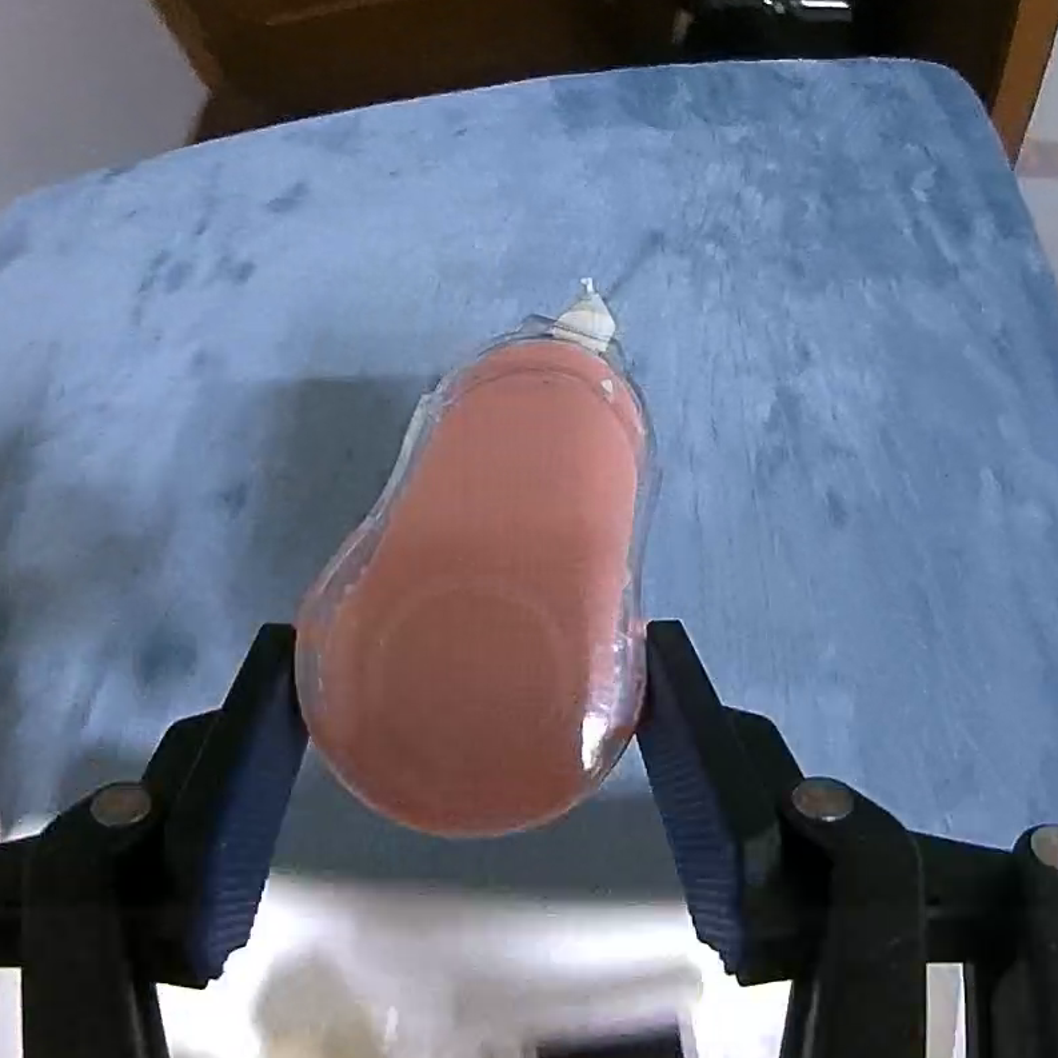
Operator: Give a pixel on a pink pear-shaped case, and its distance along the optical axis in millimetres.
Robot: (483, 597), 102mm
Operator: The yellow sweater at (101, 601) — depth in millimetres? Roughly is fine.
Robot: Not in the image
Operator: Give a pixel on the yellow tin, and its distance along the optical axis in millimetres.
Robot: No yellow tin visible
